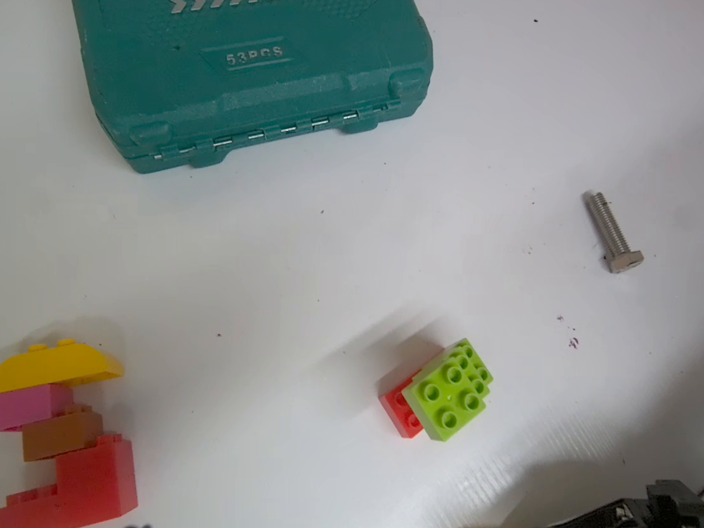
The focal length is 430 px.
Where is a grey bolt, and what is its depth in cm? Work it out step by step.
Pixel: (622, 258)
Endpoints: (594, 192), (629, 268)
Apparent span = √((629 - 594)² + (268 - 192)²) = 84 px
Real span ≈ 6.5 cm
Distance from the camera = focal length × real span / apparent span = 430 × 6.5 / 84 = 33.3 cm
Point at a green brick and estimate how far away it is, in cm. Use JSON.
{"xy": [449, 391], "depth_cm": 24.9}
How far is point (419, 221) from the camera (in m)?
0.336
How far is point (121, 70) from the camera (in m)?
0.275
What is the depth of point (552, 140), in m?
0.373
